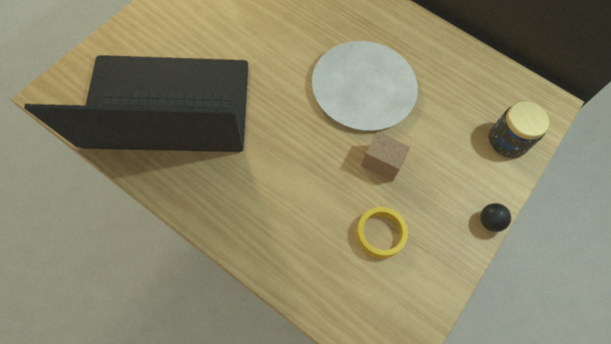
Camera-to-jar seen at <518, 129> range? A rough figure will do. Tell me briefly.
Roughly 92cm.
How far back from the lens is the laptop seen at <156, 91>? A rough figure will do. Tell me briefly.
About 101cm.
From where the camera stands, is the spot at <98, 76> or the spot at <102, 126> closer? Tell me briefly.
The closer one is the spot at <102, 126>.
